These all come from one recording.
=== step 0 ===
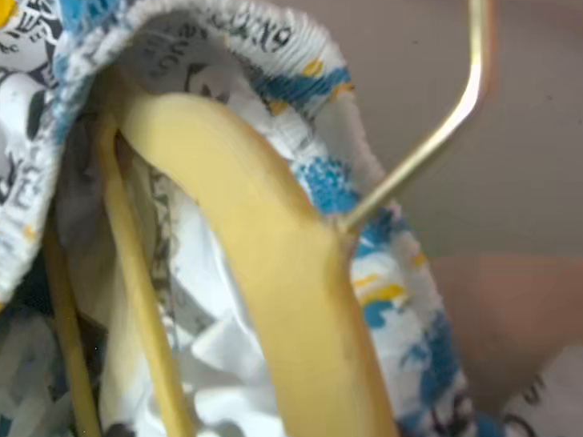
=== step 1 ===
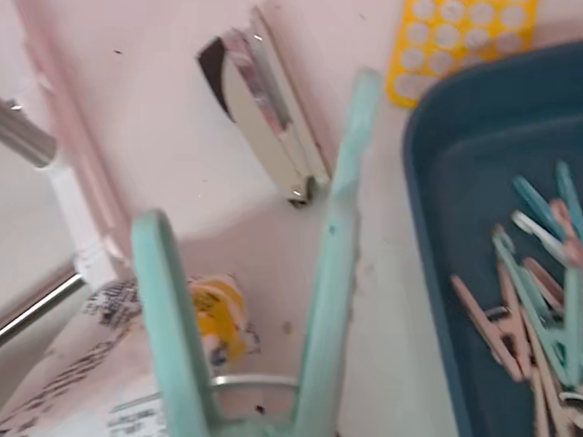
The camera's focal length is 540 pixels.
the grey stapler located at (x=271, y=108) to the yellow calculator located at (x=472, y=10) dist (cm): 15.9
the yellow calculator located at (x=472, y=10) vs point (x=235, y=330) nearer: point (x=235, y=330)
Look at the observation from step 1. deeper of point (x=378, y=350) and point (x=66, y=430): point (x=378, y=350)
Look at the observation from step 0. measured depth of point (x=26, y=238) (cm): 12.3
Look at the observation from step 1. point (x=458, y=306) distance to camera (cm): 33.4
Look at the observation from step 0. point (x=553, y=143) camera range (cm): 22.4
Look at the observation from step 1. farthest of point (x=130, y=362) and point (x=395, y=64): point (x=395, y=64)
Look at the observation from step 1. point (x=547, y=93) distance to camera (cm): 33.4
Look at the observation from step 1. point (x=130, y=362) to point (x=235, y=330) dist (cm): 7.3
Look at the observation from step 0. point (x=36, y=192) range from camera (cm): 12.1
